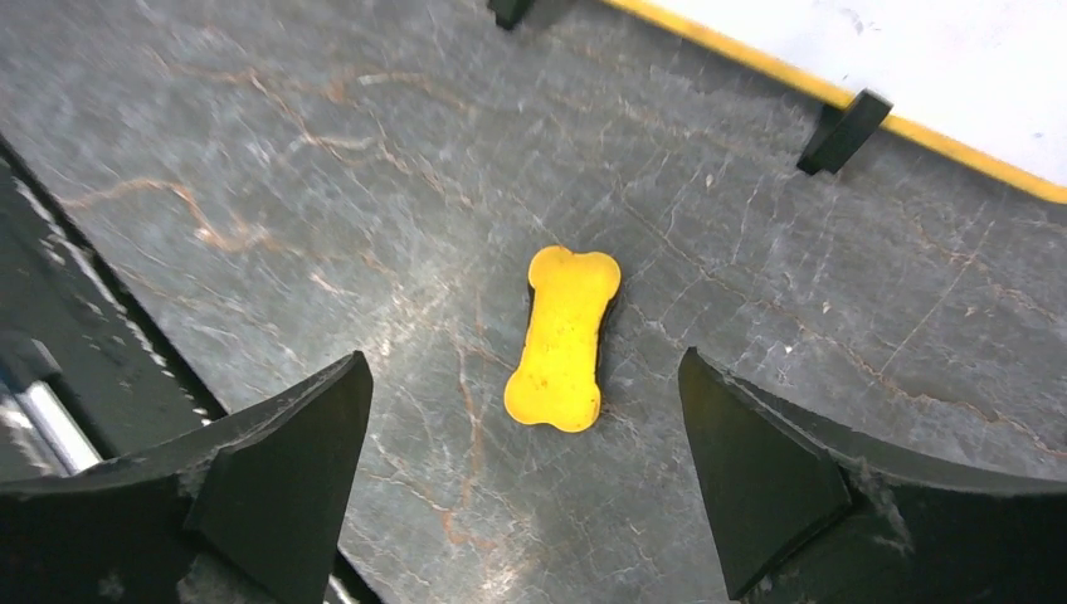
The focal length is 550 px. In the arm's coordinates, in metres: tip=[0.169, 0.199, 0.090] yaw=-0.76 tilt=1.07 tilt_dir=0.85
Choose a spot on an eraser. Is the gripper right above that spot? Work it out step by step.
Eraser: pixel (564, 337)
Where the gripper would land: (540, 377)
Offset right in the image ~ 0.010 m
Offset up in the image ~ 0.015 m
Image right, in the arm's axes = (cos(yaw), sin(yaw)) = (cos(-0.76), sin(-0.76)) = (0.725, -0.689)
Image up, in the arm's axes = (-sin(yaw), cos(yaw)) = (0.689, 0.725)
Move = offset right * image right + offset up * image up = 0.010 * (0.725, -0.689) + 0.015 * (0.689, 0.725) = (0.018, 0.004) m
Goal = tip + move = (0.169, 0.199) + (0.018, 0.004) = (0.187, 0.203) m
Distance to move = sqrt(0.018**2 + 0.004**2) = 0.018 m
Lined up (within 0.02 m)? 0.018 < 0.02, so yes
